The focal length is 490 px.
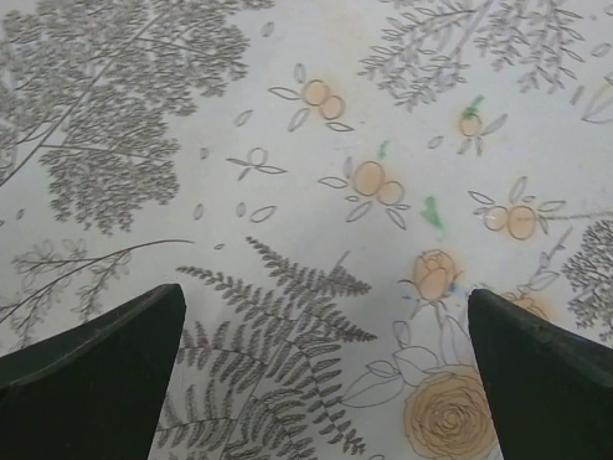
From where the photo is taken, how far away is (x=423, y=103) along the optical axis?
17.9 centimetres

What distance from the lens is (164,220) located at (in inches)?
7.13

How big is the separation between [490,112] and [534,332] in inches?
4.04

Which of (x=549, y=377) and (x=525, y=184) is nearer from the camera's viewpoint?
(x=549, y=377)

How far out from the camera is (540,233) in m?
0.18

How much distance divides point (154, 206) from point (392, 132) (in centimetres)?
9.2

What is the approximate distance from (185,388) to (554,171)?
162 mm

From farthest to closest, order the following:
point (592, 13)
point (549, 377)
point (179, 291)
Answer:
point (592, 13)
point (179, 291)
point (549, 377)

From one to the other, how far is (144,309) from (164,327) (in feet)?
0.05

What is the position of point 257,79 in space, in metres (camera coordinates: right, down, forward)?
(-0.018, -0.054, 0.178)

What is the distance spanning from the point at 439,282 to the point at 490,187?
4.0cm

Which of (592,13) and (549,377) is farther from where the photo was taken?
(592,13)

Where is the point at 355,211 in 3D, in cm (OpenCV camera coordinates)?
(1.8, -0.7, 18.1)

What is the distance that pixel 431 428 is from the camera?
18.6 centimetres

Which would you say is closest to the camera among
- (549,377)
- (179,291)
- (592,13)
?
(549,377)

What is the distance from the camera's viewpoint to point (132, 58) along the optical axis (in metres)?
0.18

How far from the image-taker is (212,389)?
185mm

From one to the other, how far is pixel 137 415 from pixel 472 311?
0.10m

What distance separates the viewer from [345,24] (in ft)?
0.58

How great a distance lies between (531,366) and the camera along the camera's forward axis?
10.2 cm

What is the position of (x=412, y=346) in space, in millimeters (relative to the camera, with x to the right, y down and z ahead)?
(41, 45, 184)

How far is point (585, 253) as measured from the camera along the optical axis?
0.597 ft
